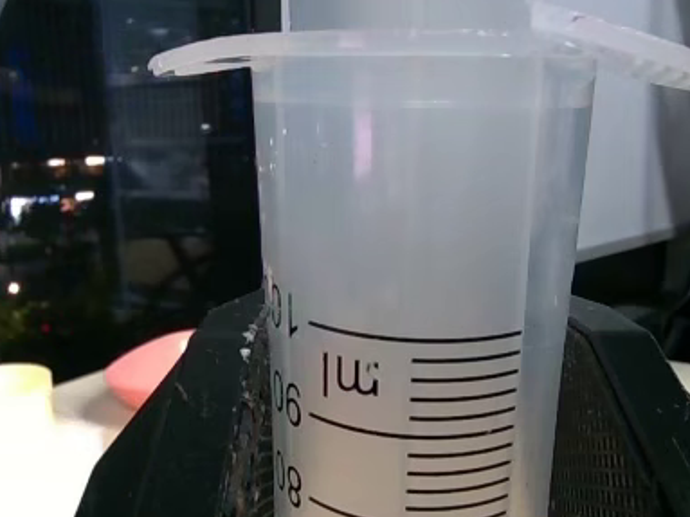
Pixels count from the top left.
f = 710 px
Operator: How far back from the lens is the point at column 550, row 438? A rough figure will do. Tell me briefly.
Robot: Close to 8 cm.
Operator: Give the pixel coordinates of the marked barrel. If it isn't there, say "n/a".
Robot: column 415, row 361
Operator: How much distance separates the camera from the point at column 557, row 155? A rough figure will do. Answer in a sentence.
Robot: I'd estimate 7 cm.
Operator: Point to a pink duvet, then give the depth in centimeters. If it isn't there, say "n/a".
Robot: n/a
